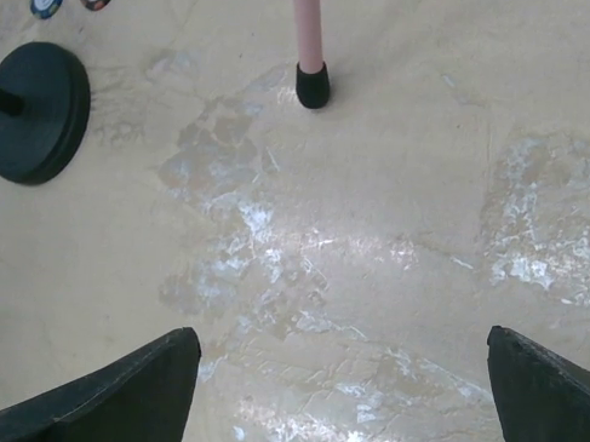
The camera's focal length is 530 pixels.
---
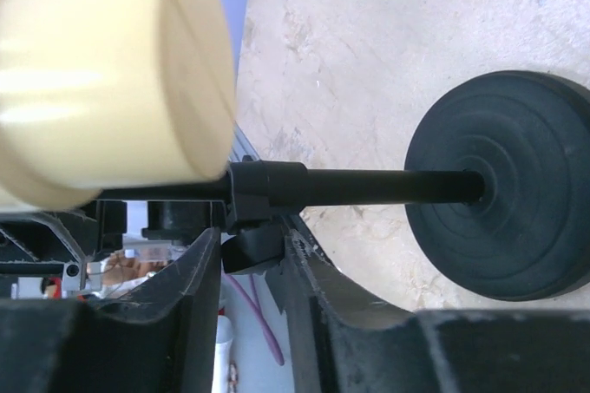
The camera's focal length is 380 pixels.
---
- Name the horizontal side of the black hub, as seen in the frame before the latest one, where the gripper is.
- right
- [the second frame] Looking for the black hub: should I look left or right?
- right
